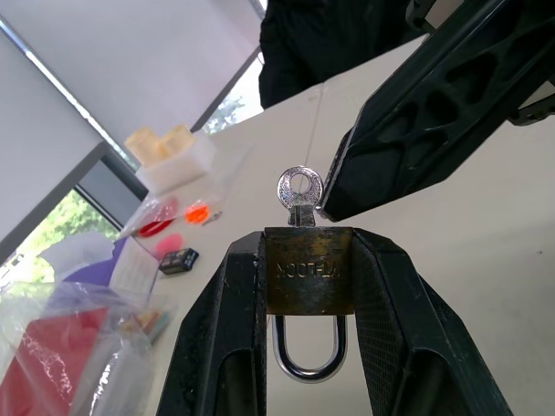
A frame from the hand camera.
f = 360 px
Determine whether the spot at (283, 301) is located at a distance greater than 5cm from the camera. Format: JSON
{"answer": true}
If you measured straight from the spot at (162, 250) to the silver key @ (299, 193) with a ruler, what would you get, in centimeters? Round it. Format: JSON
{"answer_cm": 42}
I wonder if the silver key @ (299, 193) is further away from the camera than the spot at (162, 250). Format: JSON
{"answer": false}
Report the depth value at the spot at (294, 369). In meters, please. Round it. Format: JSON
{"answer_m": 0.11}
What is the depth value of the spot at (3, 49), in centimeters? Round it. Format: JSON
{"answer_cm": 81}
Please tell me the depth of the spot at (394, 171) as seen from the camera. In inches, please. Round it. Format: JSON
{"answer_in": 4}
